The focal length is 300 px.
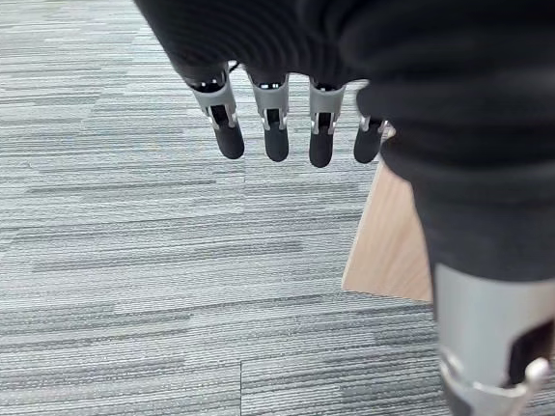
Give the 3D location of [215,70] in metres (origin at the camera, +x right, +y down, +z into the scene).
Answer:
(-0.020, -0.044, 0.100)

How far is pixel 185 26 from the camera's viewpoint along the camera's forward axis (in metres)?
0.074

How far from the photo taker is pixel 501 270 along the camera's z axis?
60mm

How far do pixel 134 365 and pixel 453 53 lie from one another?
526 mm

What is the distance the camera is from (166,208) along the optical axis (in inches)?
25.79

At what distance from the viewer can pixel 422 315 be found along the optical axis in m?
0.492

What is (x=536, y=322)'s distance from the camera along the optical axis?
0.063 metres

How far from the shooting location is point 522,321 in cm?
6.3

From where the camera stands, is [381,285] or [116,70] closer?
[381,285]

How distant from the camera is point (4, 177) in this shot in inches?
27.76

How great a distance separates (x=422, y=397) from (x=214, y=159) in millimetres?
639

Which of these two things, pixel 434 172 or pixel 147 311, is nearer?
pixel 434 172

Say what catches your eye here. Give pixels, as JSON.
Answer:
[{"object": "floor", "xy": [105, 264]}]

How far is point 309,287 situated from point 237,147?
0.409m

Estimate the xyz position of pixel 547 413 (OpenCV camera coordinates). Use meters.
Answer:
(0.388, 0.295, 0.405)

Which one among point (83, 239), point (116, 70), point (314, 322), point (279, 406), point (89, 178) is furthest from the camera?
point (116, 70)

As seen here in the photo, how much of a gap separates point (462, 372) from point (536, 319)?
0.90 inches

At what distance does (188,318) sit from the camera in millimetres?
489
